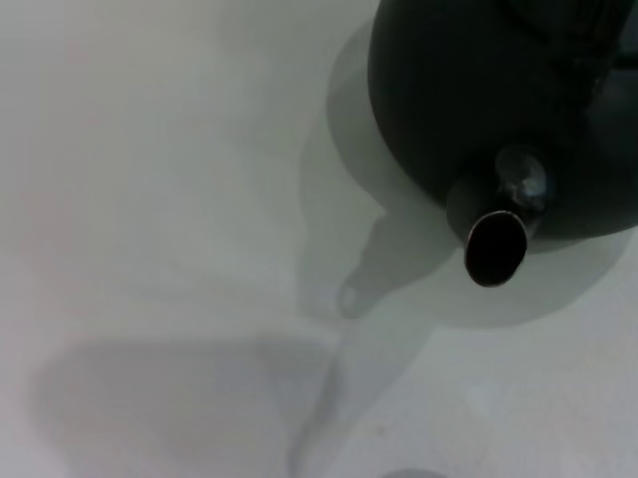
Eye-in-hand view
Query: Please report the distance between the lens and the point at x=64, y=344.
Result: 0.214 metres, roughly.
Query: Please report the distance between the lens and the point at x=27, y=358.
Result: 0.212 metres, roughly.
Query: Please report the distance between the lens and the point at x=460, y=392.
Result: 0.206 metres, roughly.
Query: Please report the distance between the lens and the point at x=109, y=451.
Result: 0.199 metres, roughly.
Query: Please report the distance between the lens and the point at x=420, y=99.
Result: 0.189 metres, roughly.
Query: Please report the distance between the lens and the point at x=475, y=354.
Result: 0.211 metres, roughly.
